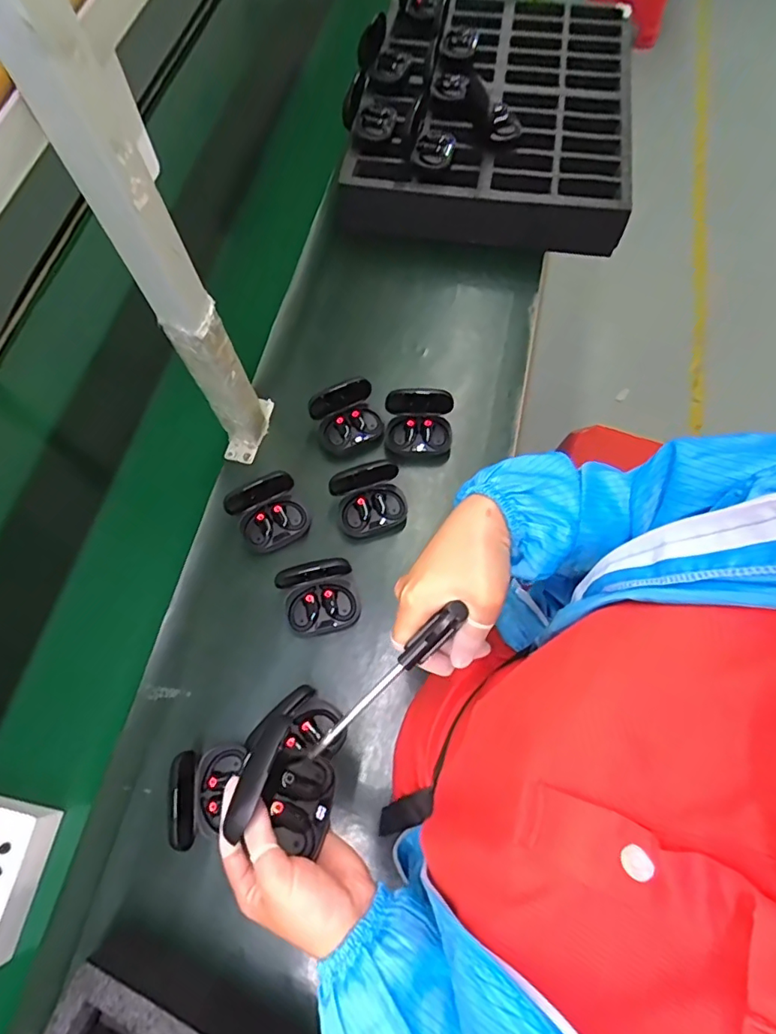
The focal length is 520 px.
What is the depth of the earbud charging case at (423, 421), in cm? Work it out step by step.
Endpoints: (418, 388), (418, 461)
Actual size ~ 9.6 cm
Size in pixels = 461 - 388 = 73 px
Distance = focal length * actual size / size in pixels = 520 * 9.6 / 73 = 68.4 cm
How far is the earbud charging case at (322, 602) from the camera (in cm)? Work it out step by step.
Endpoints: (275, 585), (351, 568)
Actual size ~ 9.2 cm
Size in pixels = sqrt((351 - 275)**2 + (585 - 568)**2) = 78 px
Distance = focal length * actual size / size in pixels = 520 * 9.2 / 78 = 61.3 cm
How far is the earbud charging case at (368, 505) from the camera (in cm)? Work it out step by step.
Endpoints: (361, 464), (377, 537)
Actual size ~ 9.3 cm
Size in pixels = sqrt((377 - 361)**2 + (537 - 464)**2) = 75 px
Distance = focal length * actual size / size in pixels = 520 * 9.3 / 75 = 64.5 cm
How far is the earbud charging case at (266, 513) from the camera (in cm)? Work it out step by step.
Endpoints: (225, 511), (293, 479)
Actual size ~ 9.3 cm
Size in pixels = sqrt((293 - 225)**2 + (511 - 479)**2) = 75 px
Distance = focal length * actual size / size in pixels = 520 * 9.3 / 75 = 64.5 cm
